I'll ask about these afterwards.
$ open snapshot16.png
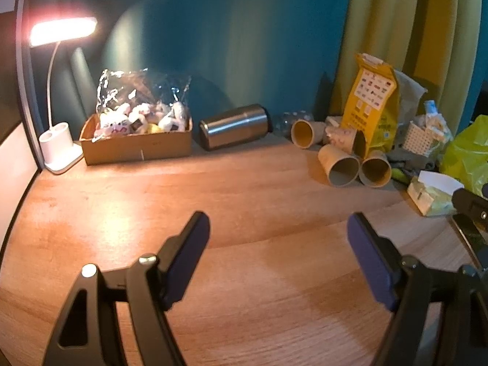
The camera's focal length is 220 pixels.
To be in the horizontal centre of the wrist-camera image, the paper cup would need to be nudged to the left.
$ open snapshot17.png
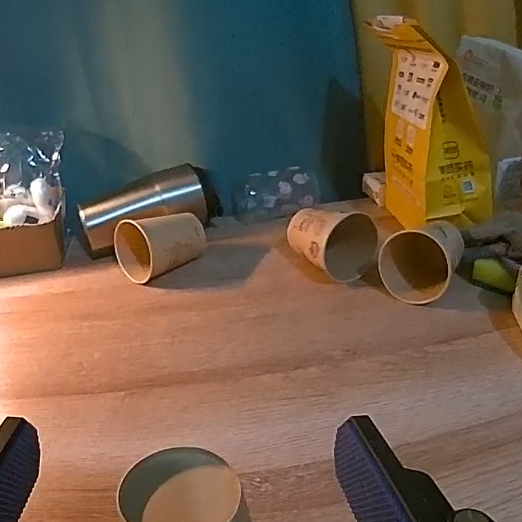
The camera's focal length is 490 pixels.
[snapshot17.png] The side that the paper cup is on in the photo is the left.
